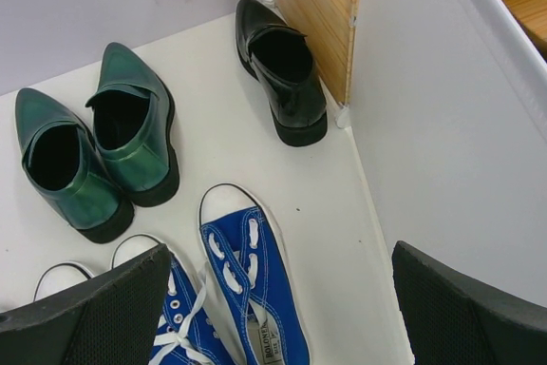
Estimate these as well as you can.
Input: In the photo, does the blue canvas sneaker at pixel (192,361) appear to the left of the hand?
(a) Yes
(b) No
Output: (a)
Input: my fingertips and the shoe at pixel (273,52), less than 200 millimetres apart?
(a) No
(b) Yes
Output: (a)
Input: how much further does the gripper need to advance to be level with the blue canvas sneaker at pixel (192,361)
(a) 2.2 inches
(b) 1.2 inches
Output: (b)
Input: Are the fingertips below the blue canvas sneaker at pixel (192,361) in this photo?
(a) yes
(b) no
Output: (b)
